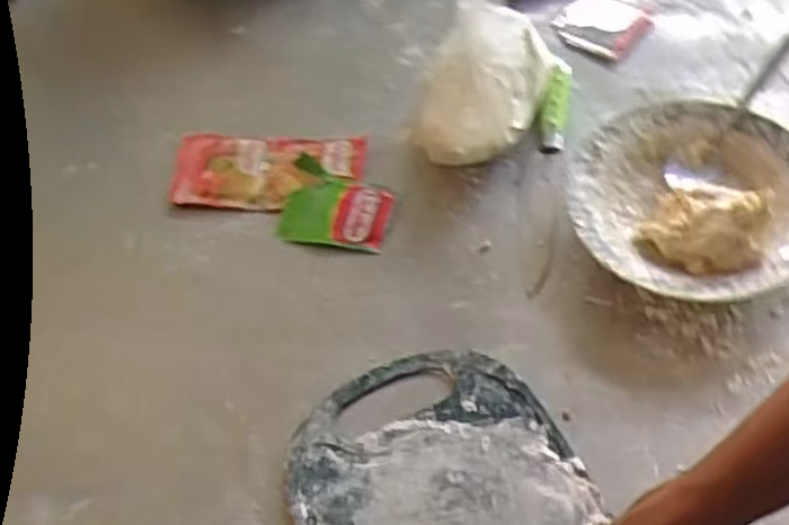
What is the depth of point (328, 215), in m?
0.700
